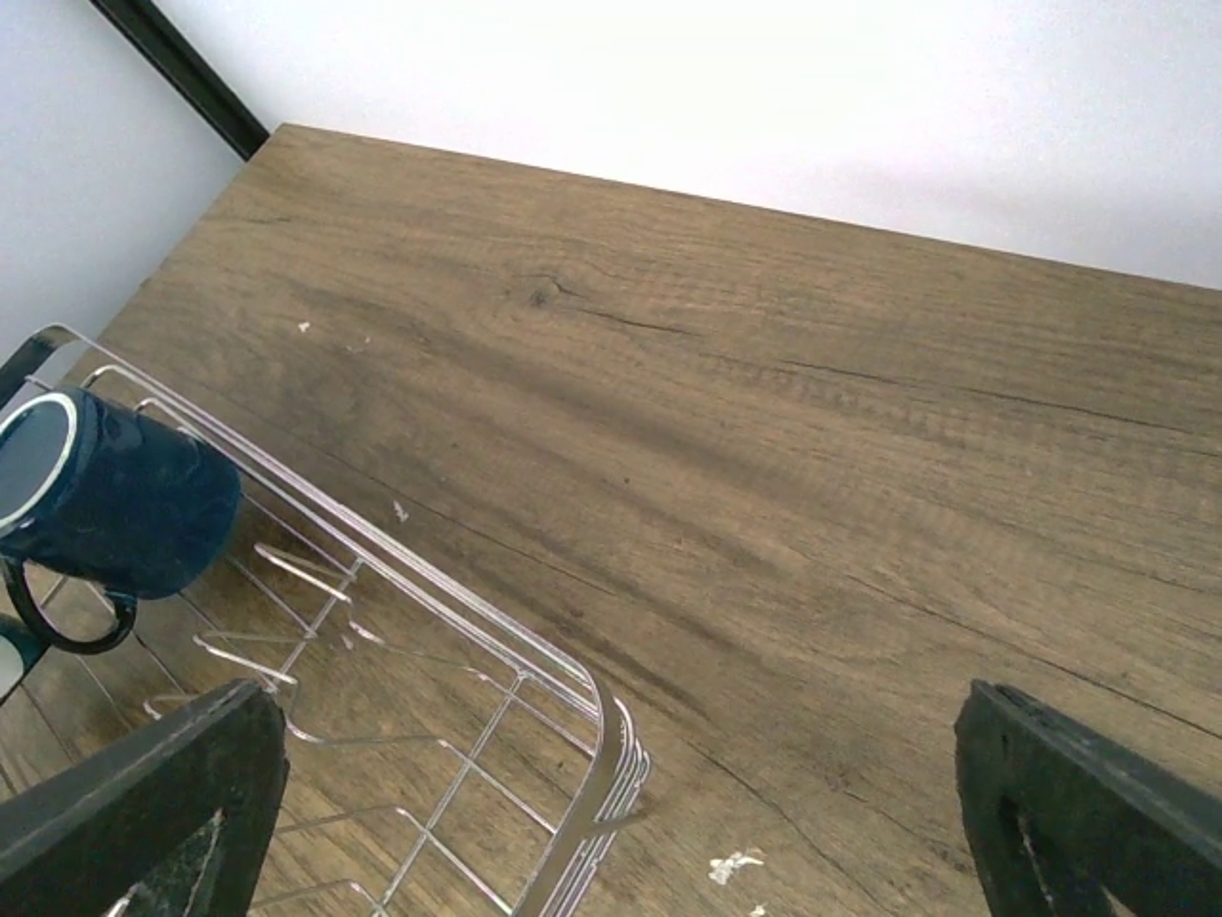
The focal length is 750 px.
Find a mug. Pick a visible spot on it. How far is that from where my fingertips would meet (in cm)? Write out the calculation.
Where the fingertips would meet: at (619, 727), depth ≈ 9.5 cm
Mug: at (121, 501), depth ≈ 35.3 cm
Forward = object depth − fingertip depth = 35.3 − 9.5 = 25.8 cm
Right of the fingertips ≈ -23.4 cm
Down from the fingertips ≈ -1.4 cm
Straight-line distance = √(forward² + right² + down²) = √(25.8² + (-23.4)² + (-1.4)²) = 34.9 cm
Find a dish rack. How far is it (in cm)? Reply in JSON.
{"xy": [468, 774], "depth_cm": 31.5}
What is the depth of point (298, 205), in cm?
57.8
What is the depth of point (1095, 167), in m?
0.283
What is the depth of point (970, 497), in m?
0.293
